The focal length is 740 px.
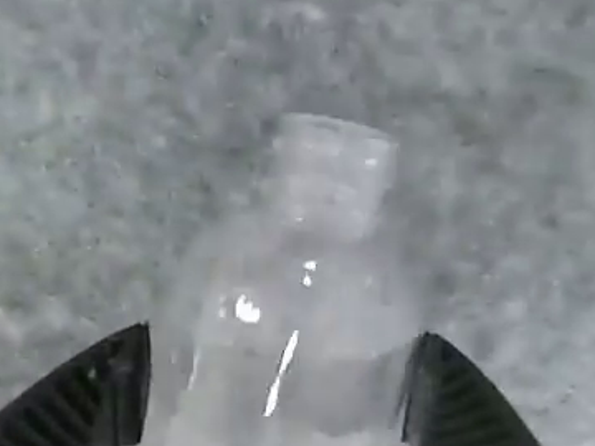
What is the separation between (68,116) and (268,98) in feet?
0.12

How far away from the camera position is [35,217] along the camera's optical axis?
13.4cm

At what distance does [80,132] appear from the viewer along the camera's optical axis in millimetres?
131

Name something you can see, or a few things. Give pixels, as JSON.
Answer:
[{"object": "clear bottle", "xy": [314, 233]}]

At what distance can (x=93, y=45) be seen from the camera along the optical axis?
0.13 m

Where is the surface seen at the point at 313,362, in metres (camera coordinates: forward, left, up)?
(0.146, -0.003, -0.027)

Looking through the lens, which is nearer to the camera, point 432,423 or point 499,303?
point 432,423

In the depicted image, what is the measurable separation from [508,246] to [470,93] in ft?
0.10

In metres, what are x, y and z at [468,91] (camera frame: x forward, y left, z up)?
(0.141, -0.031, 0.024)

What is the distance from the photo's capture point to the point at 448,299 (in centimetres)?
15.3

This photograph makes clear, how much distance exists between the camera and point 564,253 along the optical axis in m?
0.15

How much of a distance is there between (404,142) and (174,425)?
6.9 cm

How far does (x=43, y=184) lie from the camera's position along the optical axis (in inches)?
5.21

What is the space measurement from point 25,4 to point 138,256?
49mm

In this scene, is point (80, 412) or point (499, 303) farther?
point (499, 303)

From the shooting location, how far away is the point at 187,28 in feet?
0.42

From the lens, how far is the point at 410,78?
0.455ft
